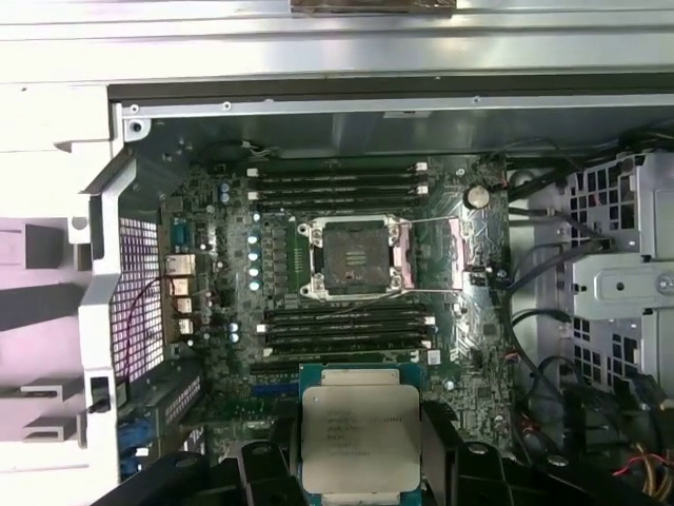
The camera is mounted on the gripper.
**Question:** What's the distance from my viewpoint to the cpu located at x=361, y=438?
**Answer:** approximately 15.0 cm

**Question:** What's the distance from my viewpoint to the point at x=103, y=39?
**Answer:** approximately 38.9 cm

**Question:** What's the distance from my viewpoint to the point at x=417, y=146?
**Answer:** approximately 35.4 cm

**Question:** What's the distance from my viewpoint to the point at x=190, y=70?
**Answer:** approximately 39.2 cm

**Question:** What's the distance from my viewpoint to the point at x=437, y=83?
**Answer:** approximately 23.1 cm

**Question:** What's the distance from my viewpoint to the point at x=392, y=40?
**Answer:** approximately 40.0 cm

